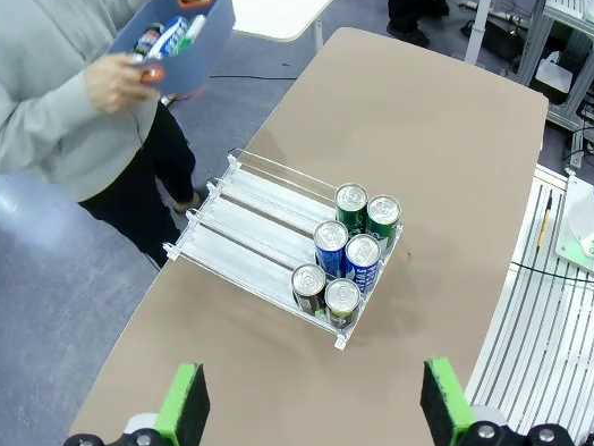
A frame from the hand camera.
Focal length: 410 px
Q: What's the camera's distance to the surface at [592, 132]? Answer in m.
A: About 1.740m
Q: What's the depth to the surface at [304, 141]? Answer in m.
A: About 0.867m
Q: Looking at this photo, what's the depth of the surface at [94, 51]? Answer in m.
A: About 0.694m
